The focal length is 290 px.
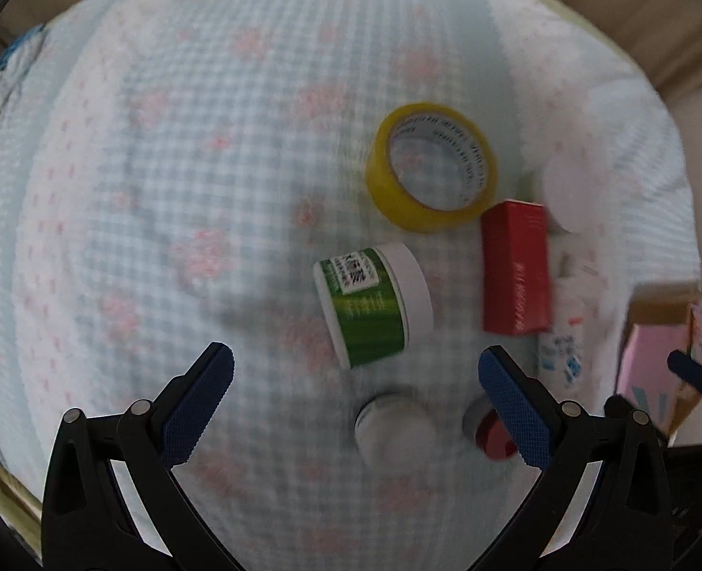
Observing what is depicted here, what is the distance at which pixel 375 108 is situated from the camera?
210 mm

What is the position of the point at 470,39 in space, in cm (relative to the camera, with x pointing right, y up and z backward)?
(13.9, 28.4, -22.5)

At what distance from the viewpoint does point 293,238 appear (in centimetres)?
20.1

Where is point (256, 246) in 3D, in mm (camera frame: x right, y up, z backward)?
(-67, 27, -198)

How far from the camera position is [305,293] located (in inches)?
7.94

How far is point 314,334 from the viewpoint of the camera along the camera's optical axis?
0.662ft

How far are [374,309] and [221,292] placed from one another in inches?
4.45

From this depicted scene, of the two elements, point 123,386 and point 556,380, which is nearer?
point 123,386

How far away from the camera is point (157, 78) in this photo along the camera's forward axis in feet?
0.605

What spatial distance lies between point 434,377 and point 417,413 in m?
0.042

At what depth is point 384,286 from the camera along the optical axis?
0.155 metres

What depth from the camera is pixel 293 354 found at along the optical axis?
20.0 cm

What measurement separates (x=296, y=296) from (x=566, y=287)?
0.235m

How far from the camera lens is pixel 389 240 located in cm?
21.0

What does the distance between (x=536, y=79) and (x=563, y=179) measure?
0.555 feet

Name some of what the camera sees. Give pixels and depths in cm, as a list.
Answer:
- red box [516, 268]: 18.6 cm
- green jar [374, 303]: 15.3 cm
- yellow tape roll [431, 161]: 21.6 cm
